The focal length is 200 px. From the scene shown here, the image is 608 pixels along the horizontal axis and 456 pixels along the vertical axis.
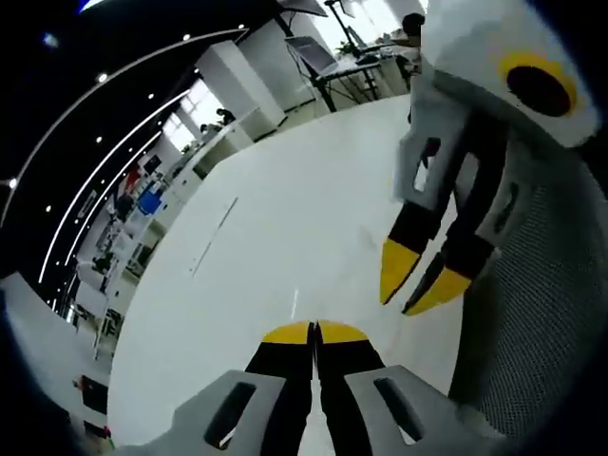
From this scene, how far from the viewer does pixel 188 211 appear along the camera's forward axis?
0.878 meters

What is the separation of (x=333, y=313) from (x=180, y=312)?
0.411 m

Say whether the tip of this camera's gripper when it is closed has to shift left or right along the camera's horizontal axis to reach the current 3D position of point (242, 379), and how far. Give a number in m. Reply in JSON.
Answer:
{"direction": "left", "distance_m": 0.021}

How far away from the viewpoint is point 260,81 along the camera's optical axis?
376.6 centimetres

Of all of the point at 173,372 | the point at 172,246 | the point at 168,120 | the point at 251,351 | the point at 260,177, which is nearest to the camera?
the point at 251,351

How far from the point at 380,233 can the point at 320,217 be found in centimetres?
12.2

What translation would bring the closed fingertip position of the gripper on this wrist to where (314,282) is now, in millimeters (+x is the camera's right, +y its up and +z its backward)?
(10, -27, -161)

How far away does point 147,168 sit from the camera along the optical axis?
353.4cm

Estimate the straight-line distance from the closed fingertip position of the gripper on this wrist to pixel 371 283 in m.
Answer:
0.144

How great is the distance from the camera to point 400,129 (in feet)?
1.391

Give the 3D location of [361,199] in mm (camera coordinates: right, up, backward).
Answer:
(90, 50, -343)

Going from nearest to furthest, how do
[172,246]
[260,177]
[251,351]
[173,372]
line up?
[251,351]
[173,372]
[260,177]
[172,246]

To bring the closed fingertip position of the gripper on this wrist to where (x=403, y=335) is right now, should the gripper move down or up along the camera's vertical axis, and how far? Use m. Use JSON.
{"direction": "down", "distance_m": 0.067}

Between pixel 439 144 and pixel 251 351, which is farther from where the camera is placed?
pixel 251 351

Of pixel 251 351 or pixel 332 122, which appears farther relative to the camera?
pixel 332 122

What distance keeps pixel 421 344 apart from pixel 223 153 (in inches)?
137.97

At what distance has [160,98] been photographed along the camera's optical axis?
3.520m

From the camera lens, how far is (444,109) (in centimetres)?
6.6

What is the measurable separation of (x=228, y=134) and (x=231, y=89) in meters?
1.916

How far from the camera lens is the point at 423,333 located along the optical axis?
171 mm

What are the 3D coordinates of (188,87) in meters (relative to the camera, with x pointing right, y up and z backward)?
(-3.598, 4.187, -4.075)

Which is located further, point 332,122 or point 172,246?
point 172,246

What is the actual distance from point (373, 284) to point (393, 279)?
5.25 inches

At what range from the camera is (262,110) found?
3.908 meters

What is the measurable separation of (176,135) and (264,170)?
6.760 metres

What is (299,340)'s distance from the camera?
0.273 feet

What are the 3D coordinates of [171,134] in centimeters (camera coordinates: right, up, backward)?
(-457.3, 312.2, -497.9)
